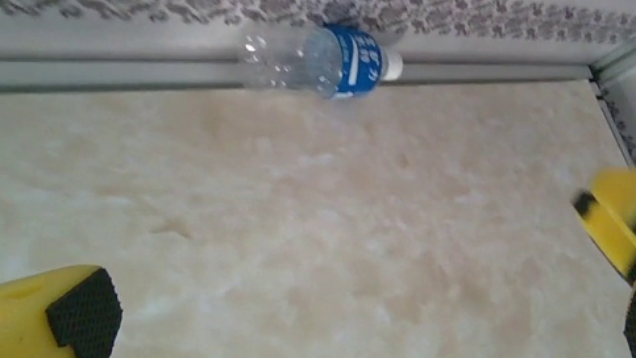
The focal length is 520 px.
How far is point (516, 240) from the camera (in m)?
0.540
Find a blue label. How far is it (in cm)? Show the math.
Position in the image: (362, 50)
Edges: (353, 29), (359, 95)
Span in pixels = sqrt((359 - 353)^2 + (95 - 29)^2) = 66 px
Actual span ≈ 6.0 cm
Distance = focal length * actual span / span in pixels = 520 * 6.0 / 66 = 47.3 cm
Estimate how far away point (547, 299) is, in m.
0.526
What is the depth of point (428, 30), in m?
0.555
